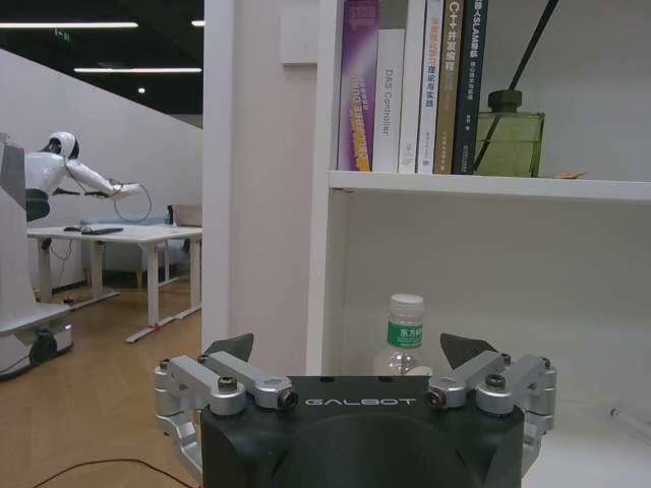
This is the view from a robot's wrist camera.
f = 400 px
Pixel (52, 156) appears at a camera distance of 248 cm.
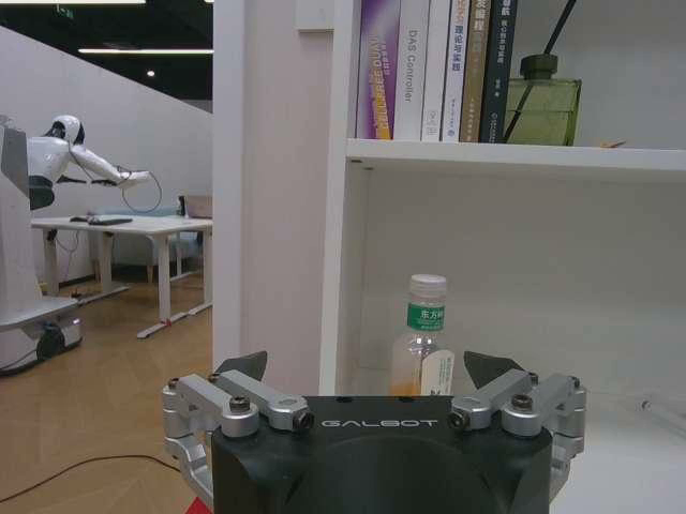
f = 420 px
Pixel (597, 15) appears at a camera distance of 58 cm.
